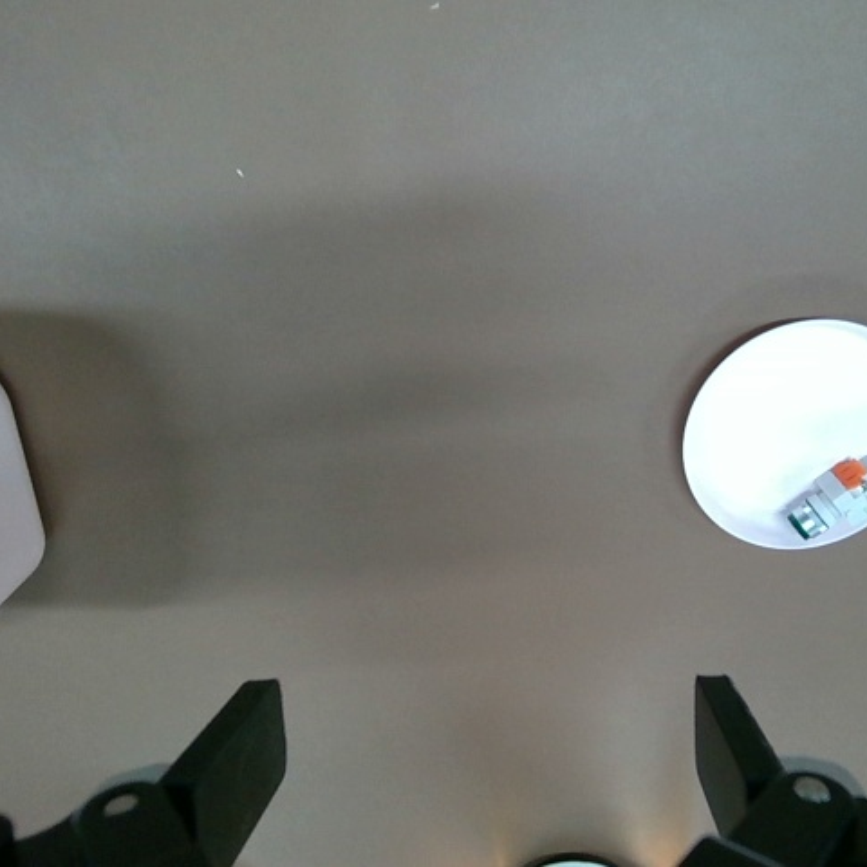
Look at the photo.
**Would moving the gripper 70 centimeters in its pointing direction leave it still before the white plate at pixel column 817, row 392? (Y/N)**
N.

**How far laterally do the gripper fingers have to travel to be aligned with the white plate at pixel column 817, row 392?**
That's 22.7 centimeters right.

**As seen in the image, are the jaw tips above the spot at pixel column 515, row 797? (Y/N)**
Y.

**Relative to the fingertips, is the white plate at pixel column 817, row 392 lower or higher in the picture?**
In the picture, the white plate at pixel column 817, row 392 appears higher than the fingertips.

